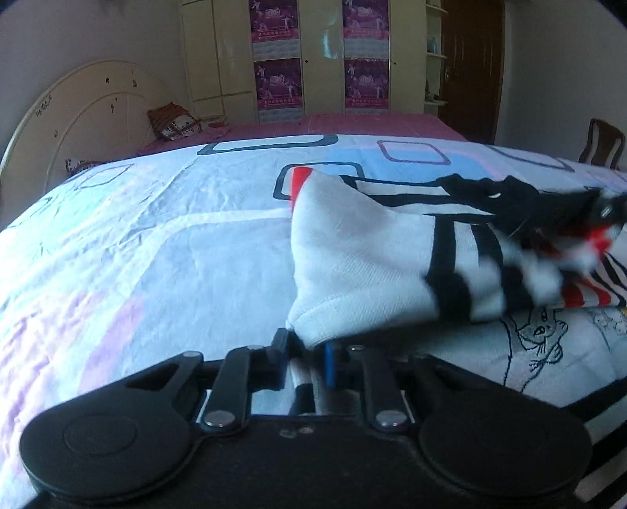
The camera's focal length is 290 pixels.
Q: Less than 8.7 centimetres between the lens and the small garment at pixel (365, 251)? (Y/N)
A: N
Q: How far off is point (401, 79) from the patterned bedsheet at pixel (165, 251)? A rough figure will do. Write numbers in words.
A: two hundred fifty-nine centimetres
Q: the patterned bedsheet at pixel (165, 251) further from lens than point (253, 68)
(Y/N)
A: N
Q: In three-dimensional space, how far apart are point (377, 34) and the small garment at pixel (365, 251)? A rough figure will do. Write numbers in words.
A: two hundred fifty-four centimetres
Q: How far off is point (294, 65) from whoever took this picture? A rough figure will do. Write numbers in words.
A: one hundred ninety-eight centimetres
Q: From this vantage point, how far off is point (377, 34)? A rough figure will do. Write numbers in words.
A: one hundred seventy-nine centimetres
